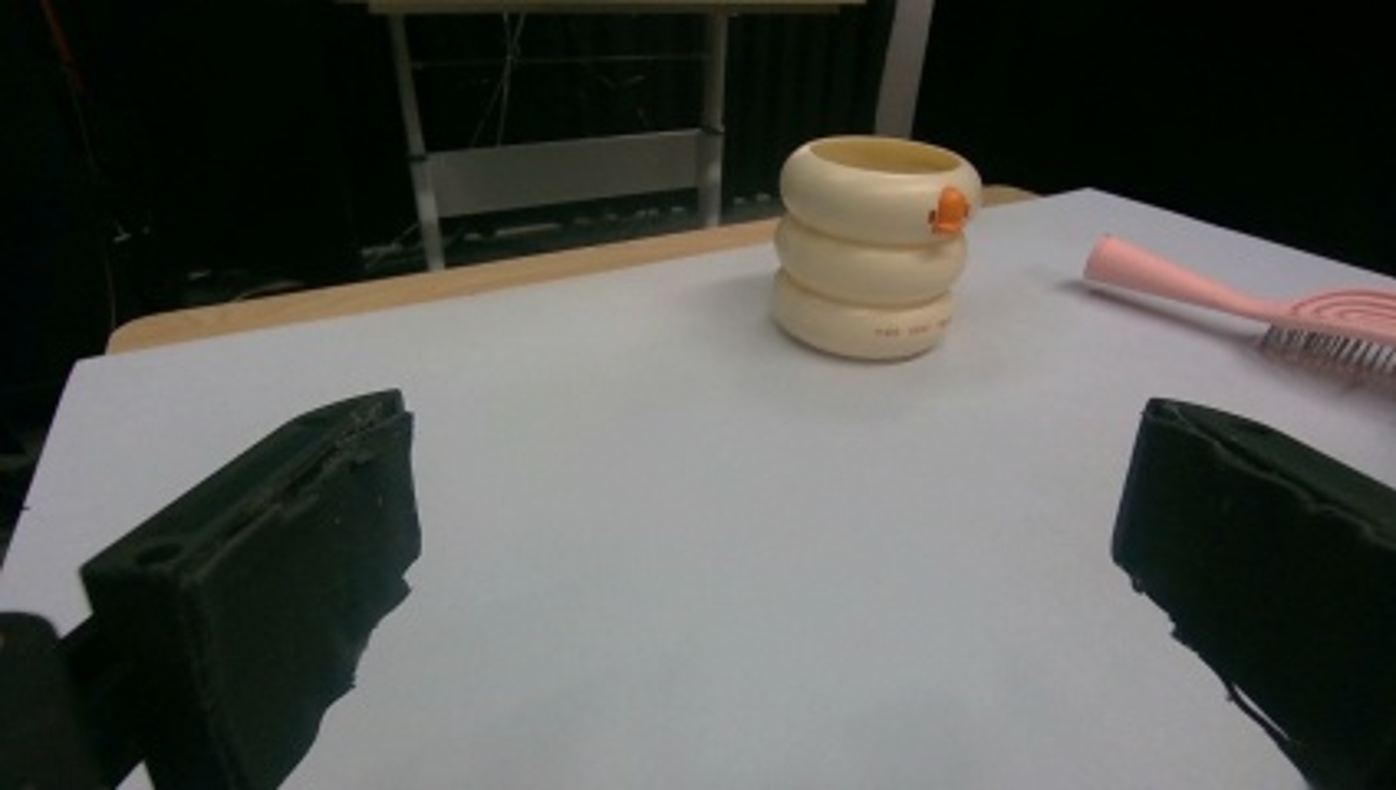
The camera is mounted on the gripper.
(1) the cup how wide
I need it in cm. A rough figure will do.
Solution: 10
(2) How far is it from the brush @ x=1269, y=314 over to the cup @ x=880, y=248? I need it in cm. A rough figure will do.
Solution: 24
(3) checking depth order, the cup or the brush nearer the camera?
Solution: cup
